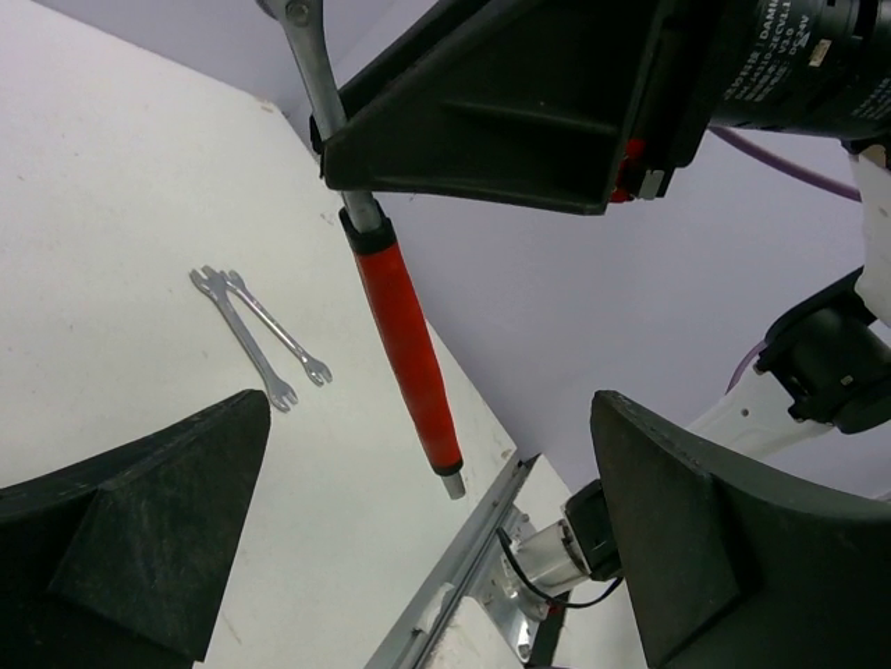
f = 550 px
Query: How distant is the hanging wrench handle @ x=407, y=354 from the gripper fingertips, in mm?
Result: 31
